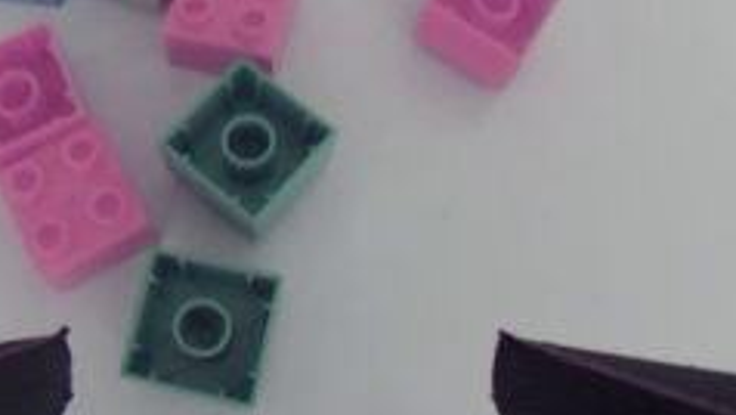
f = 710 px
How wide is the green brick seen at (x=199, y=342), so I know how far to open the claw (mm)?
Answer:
31 millimeters.
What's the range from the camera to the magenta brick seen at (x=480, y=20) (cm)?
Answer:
19.0 centimeters.
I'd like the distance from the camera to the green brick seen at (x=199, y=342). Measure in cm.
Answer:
16.1 centimeters.
